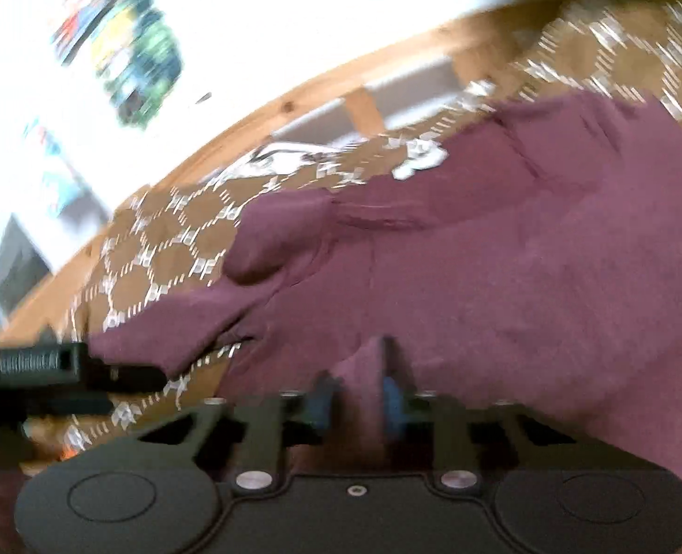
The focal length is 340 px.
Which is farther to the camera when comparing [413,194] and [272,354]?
[413,194]

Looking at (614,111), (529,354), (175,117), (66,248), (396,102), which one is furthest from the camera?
(66,248)

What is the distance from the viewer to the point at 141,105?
2.053ft

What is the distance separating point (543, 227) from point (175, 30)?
74.7cm

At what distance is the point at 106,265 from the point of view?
17.10 inches

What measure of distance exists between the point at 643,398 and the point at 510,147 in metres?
0.24

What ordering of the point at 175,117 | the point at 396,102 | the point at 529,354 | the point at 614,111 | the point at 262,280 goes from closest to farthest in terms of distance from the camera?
the point at 529,354
the point at 614,111
the point at 262,280
the point at 396,102
the point at 175,117

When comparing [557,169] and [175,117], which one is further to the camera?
[175,117]

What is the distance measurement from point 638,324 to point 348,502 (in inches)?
6.12

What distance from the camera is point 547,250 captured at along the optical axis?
0.621ft

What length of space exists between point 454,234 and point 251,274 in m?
0.21

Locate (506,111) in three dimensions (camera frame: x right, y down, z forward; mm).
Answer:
(157, -162, 283)

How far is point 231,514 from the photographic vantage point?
0.143 feet

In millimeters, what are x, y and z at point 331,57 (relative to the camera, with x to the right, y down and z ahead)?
(-21, -394, 538)

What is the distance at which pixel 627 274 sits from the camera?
0.452ft

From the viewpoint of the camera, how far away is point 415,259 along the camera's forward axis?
26.1 cm

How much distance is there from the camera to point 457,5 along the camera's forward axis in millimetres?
436

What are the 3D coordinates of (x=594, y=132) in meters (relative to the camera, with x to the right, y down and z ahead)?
(0.206, -0.123, 0.213)

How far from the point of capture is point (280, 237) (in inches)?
13.73

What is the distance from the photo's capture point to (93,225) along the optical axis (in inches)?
33.26

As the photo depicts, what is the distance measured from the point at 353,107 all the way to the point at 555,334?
505 millimetres

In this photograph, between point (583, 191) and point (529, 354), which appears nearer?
point (529, 354)

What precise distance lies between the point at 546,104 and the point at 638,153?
113 millimetres
